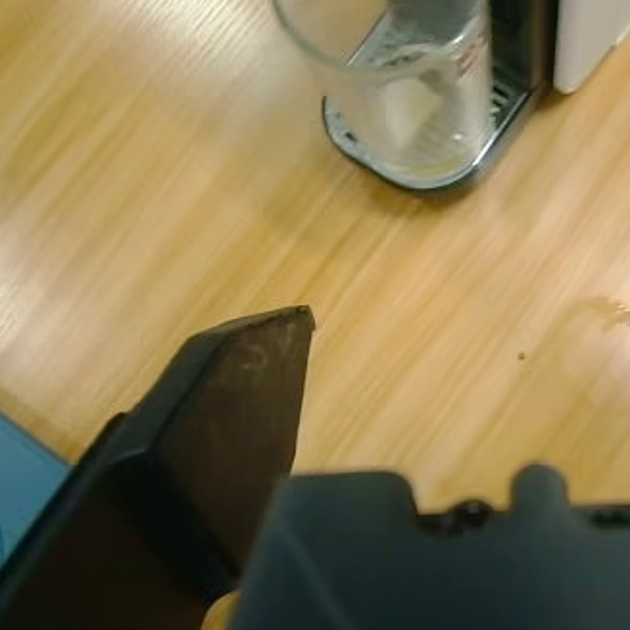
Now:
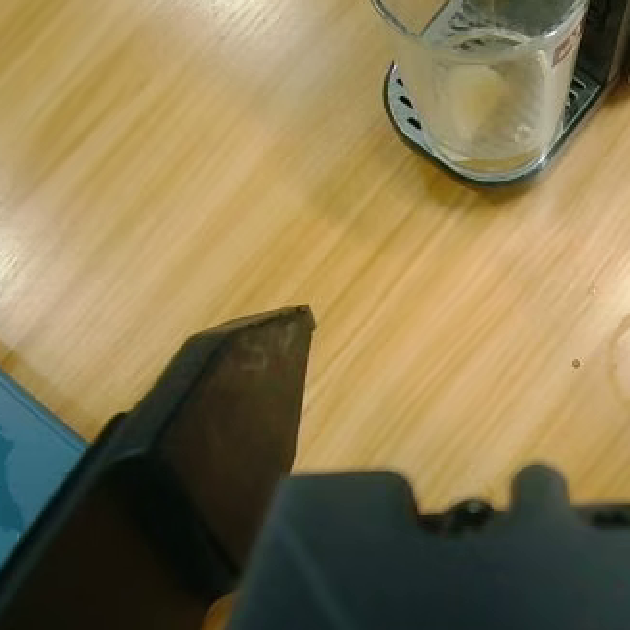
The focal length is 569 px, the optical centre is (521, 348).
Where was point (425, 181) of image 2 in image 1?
[369, 191]
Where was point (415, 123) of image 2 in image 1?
[352, 138]
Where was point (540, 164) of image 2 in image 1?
[475, 169]
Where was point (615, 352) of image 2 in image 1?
[559, 342]
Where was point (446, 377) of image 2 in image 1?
[398, 375]
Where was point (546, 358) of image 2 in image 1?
[492, 351]
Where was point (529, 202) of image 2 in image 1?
[469, 205]
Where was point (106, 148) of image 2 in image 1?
[67, 178]
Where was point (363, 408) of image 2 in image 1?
[320, 408]
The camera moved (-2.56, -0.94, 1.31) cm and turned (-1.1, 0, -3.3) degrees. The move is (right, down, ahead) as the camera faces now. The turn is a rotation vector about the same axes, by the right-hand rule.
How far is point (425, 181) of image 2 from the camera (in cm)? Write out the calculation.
Same point in image 1: (369, 191)
Lens distortion: small
Without the rotation = (369, 191) rotated by (1.1, 0, 3.3) degrees = (378, 171)
Shift in x = 378 - 425 = -47 px
Pixels from centre = 378 - 521 = -143 px
Depth = (focal length · move right - pixels from centre · move ahead) / shift = (569 · (-2.56) - (-143) · 1.31) / (-47) = (-1456.64 - (-187.33)) / (-47) = -1269.31 / (-47) = 27.0 cm
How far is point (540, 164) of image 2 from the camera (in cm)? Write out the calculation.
Same point in image 1: (475, 169)
Lens distortion: small
Without the rotation = (475, 169) rotated by (1.1, 0, 3.3) degrees = (485, 155)
Shift in x = 485 - 540 = -55 px
Pixels from centre = 485 - 521 = -36 px
Depth = (focal length · move right - pixels from centre · move ahead) / shift = (569 · (-2.56) - (-36) · 1.31) / (-55) = (-1456.64 - (-47.16)) / (-55) = -1409.48 / (-55) = 25.6 cm
